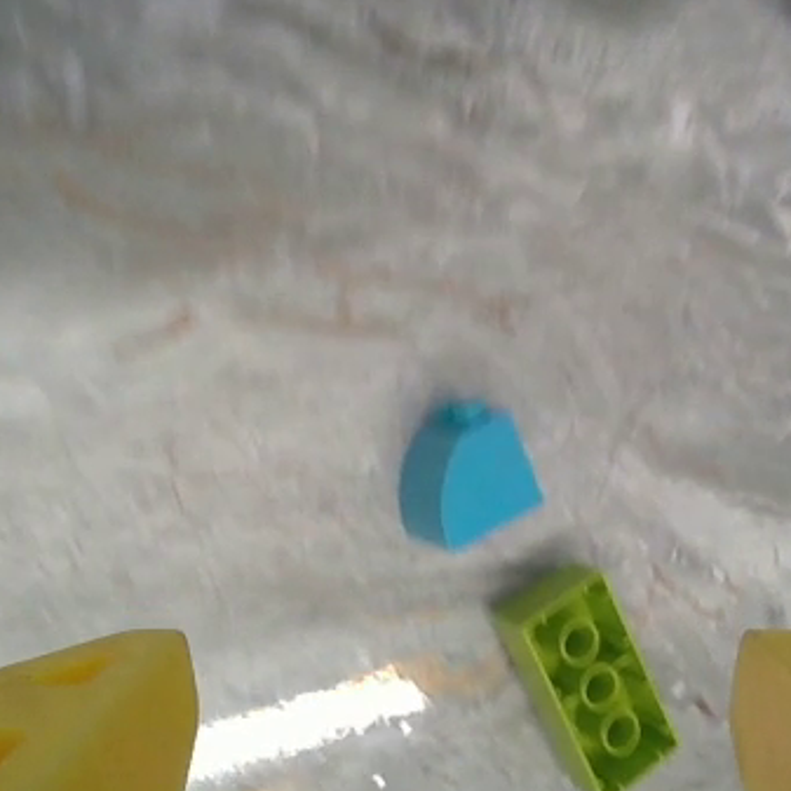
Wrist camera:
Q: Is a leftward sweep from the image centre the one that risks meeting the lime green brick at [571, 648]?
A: no
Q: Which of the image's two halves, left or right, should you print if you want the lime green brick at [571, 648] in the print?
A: right
